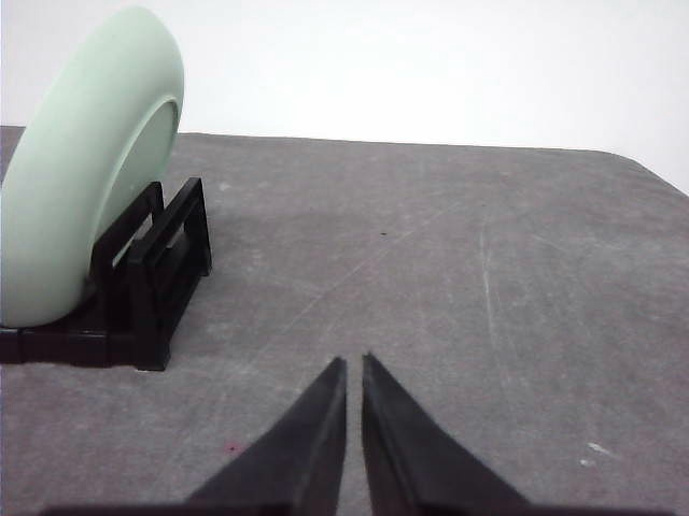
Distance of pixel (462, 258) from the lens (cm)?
42.8 cm
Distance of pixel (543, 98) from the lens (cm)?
68.6 cm
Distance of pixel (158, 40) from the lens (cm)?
25.8 cm
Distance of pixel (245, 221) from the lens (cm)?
46.3 cm
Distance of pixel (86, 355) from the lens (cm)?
28.7 cm
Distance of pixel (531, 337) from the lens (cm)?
33.9 cm
